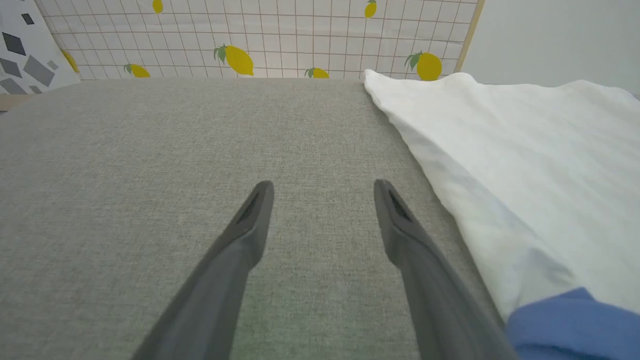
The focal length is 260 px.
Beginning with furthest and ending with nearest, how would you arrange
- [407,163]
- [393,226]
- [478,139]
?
[478,139]
[407,163]
[393,226]

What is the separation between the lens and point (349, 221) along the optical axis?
0.15 meters

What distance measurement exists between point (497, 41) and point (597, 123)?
0.83 meters

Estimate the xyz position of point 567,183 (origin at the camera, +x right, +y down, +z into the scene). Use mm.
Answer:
(177, 3, 181)

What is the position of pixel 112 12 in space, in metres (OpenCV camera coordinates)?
(-0.594, -0.480, 0.678)

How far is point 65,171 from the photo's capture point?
0.605 ft

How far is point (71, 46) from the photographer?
741 mm

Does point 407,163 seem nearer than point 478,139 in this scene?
Yes

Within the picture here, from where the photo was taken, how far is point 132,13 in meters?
0.68

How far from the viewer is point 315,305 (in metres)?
0.12

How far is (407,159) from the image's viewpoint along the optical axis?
0.19 m

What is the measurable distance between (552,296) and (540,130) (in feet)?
0.60

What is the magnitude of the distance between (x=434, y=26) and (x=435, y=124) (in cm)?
64.5

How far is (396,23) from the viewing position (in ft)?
2.29

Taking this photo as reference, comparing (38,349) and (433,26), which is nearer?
(38,349)

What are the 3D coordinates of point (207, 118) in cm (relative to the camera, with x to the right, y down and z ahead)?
(-10.6, -5.8, 23.5)

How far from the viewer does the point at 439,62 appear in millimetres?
774

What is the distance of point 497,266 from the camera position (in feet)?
0.41

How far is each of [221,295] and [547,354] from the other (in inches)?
4.32

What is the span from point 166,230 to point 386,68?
79.9cm

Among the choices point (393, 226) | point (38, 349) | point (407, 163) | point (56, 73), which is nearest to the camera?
point (393, 226)

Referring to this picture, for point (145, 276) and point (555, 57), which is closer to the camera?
point (145, 276)
